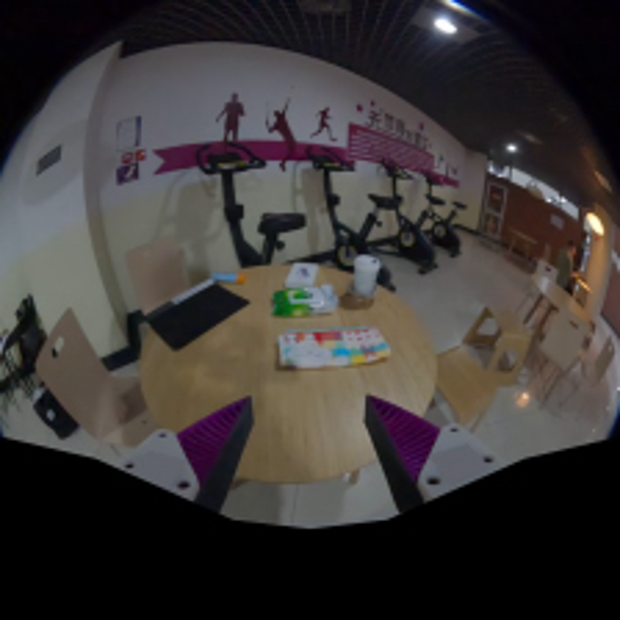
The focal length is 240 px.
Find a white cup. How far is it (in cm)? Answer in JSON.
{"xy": [366, 275], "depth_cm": 79.5}
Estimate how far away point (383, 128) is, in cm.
265.9
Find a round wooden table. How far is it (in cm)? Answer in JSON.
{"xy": [236, 388], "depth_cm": 52.7}
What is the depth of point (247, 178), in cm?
203.8
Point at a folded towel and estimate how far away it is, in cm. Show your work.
Pixel: (333, 350)
Edge pixels: (278, 347), (388, 347)
Size in pixels = 388 − 278 = 110 px
Physical size ≈ 30.0 cm
Depth = focal length × physical size / size in pixels = 240 × 30.0 / 110 = 65.5 cm
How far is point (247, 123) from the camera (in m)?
1.674
